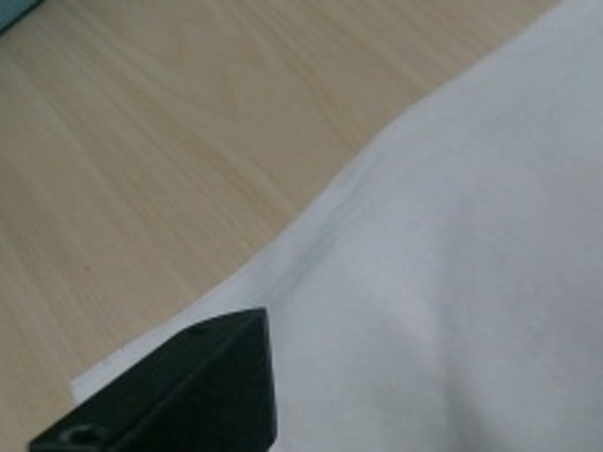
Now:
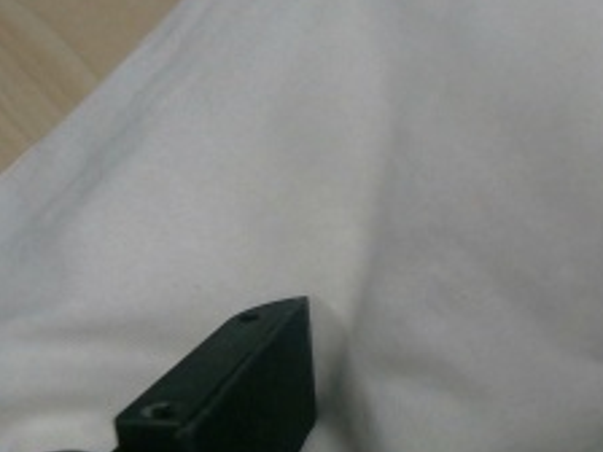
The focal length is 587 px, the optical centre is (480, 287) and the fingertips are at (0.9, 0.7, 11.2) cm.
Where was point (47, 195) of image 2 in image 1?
[274, 279]
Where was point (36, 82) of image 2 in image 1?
[255, 209]
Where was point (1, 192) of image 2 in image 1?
[242, 278]
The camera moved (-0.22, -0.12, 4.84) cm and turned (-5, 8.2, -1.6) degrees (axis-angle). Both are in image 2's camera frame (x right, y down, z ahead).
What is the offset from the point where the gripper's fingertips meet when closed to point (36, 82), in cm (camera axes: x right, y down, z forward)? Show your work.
Same point in image 1: (255, 209)
Lens distortion: small
Corrected for the turn = (255, 209) rotated by (5, -8.2, 1.6) degrees = (151, 141)
Parallax in x = 151 - 36 = 115 px
Pixels from centre = 151 - 480 = -329 px
Depth = (focal length * move right - pixels from centre * move ahead) / parallax = (587 * (-0.22) - (-329) * 4.84) / 115 = (-129.14 - (-1592.36)) / 115 = 1463.22 / 115 = 12.7 cm
Right of the camera = (x - centre x) * depth / focal length = (36 - 480) * 12.7 / 587 = -9.6 cm
Down from the camera = (y - centre y) * depth / focal length = (82 - 287) * 12.7 / 587 = -4.4 cm
Offset = (right, down, depth) - fingertips = (-9.6, -4.4, 12.7) - (0.9, 0.7, 11.2) = (-10.5, -5.1, 1.5) cm
If I closed now, would that point be between the fingertips? no
